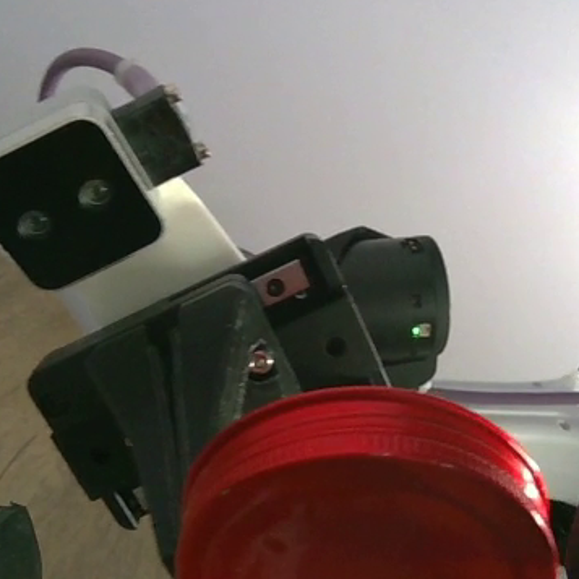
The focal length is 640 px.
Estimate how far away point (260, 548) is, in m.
0.099
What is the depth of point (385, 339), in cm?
27.4
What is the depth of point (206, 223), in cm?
20.0
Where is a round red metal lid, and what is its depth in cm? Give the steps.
Position in the image: (367, 547)
Edges: (180, 538), (552, 538)
Size in the image = 552 - 180 = 372 px
Physical size ≈ 5.6 cm
Distance from the camera = focal length · physical size / size in the image = 640 · 5.6 / 372 = 9.6 cm
